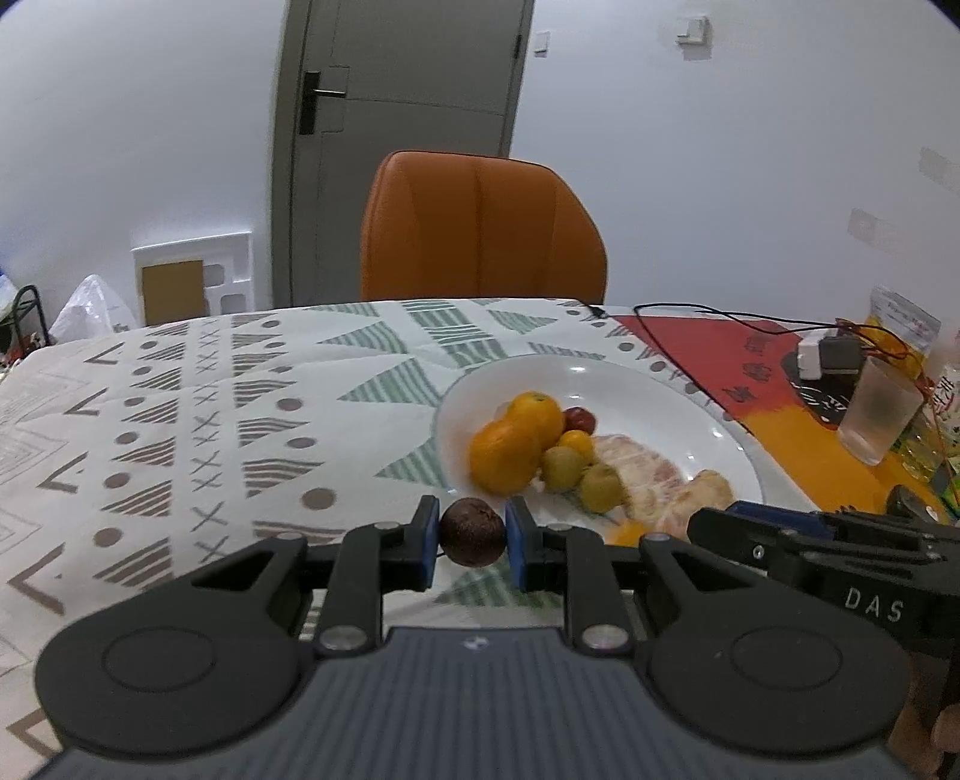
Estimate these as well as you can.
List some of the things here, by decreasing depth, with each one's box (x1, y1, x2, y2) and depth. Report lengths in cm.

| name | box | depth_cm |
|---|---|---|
| gray door | [290, 0, 529, 305] | 127.2 |
| white light switch | [533, 31, 550, 58] | 121.6 |
| orange leather chair | [361, 151, 607, 304] | 67.0 |
| white plate | [433, 355, 762, 523] | 31.7 |
| dark red fruit | [564, 407, 596, 435] | 28.8 |
| orange fruit | [506, 391, 565, 452] | 27.0 |
| orange fruit | [557, 430, 595, 464] | 26.4 |
| green fruit | [541, 446, 586, 493] | 24.3 |
| green fruit | [578, 463, 623, 514] | 23.8 |
| orange fruit | [469, 415, 541, 496] | 23.2 |

